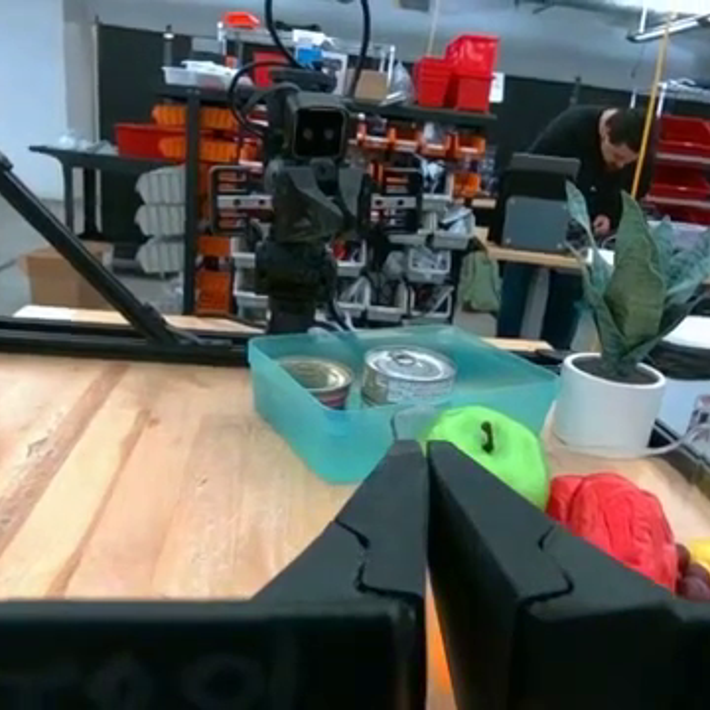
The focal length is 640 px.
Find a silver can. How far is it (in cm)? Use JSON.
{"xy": [409, 373], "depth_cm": 57.0}
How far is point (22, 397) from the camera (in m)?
0.601
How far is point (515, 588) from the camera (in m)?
0.060
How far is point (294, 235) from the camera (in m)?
0.523
